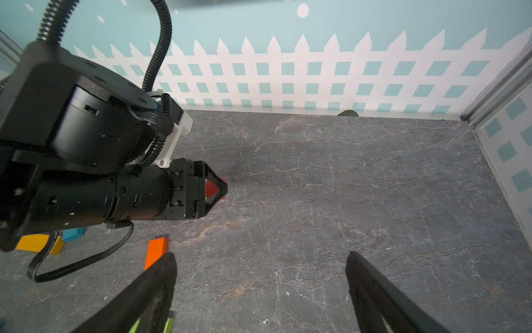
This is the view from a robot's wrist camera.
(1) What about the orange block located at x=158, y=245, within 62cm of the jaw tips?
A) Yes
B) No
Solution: A
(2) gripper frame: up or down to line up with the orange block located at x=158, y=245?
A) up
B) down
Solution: B
